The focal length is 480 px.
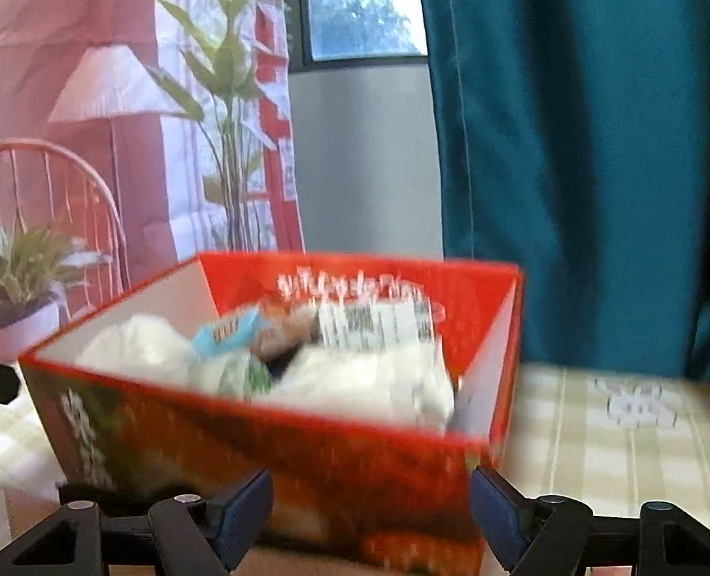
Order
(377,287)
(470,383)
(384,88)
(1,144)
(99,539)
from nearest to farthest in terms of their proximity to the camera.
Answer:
(99,539)
(470,383)
(377,287)
(1,144)
(384,88)

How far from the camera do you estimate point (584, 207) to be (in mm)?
435

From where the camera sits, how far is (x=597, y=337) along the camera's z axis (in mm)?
472

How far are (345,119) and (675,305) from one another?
1793mm

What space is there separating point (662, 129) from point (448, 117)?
0.21 m

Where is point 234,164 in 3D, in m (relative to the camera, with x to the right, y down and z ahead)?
(-0.244, -0.257, 0.958)

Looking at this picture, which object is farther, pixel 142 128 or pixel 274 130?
pixel 274 130

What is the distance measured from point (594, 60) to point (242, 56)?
76.7cm

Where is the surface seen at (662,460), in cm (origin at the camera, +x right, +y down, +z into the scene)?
(24.5, 12.9, 31.4)

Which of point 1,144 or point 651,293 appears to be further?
point 1,144

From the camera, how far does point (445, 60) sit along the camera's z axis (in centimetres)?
44.9

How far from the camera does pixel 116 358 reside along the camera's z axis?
10.41 inches

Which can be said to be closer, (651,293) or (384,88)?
(651,293)

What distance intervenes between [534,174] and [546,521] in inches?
17.08

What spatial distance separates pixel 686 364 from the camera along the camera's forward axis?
0.43 metres

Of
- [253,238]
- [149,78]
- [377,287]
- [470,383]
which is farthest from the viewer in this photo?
[253,238]

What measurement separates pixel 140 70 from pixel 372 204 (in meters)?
1.46

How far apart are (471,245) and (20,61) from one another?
0.66m

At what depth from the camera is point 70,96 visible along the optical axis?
0.60m

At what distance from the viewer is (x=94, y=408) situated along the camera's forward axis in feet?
0.81

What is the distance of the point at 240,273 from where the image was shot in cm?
45.4

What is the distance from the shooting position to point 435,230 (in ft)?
6.85

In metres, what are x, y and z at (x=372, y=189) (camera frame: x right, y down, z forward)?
(0.072, -0.426, 2.083)
